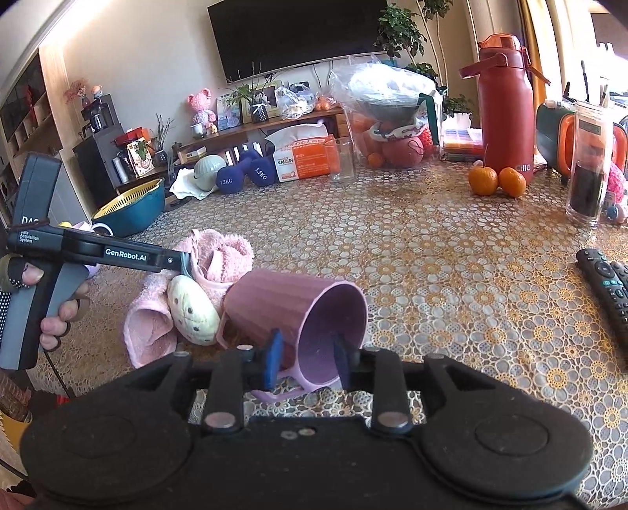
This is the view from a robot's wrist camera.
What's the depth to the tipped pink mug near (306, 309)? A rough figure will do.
I'd say 16 centimetres.
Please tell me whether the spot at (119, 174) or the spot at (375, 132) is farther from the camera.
That's the spot at (119, 174).
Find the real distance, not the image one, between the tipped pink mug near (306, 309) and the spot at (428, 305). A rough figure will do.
I'd say 15 centimetres.
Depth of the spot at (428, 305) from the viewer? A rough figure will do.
Somewhere near 25 centimetres.
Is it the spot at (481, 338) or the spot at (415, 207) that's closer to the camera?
The spot at (481, 338) sits closer.
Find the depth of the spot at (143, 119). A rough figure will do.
208 centimetres from the camera.
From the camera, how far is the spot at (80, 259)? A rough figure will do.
About 17 centimetres from the camera.
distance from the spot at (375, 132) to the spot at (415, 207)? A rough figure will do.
~22 centimetres
